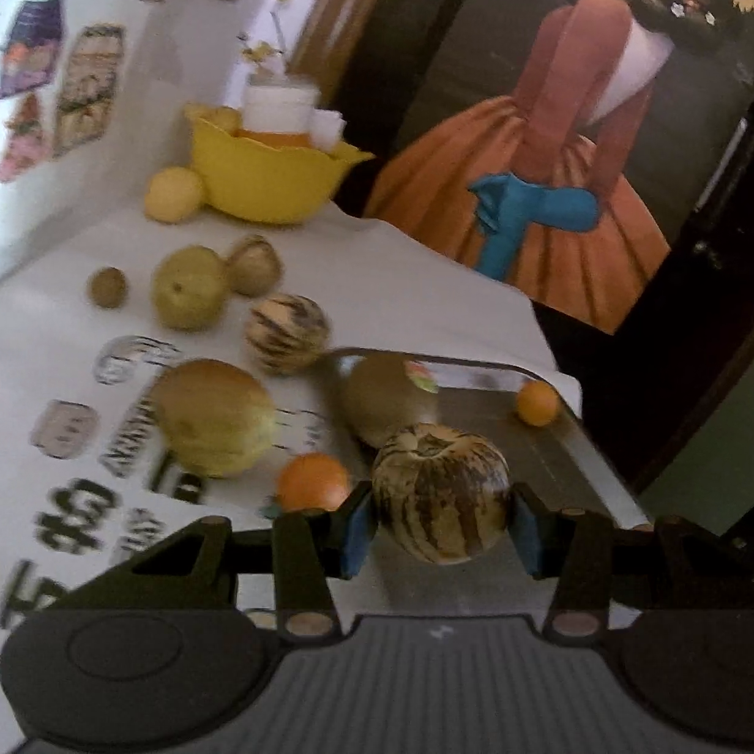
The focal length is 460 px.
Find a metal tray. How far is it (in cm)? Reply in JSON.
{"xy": [561, 467], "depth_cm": 31.7}
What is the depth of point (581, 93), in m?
0.664
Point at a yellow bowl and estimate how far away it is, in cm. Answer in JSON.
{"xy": [267, 173], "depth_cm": 37.4}
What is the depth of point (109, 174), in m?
0.290
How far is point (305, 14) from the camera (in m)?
0.412
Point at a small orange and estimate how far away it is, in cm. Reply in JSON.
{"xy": [538, 404], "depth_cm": 33.1}
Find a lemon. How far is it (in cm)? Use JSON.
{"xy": [174, 194], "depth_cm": 34.1}
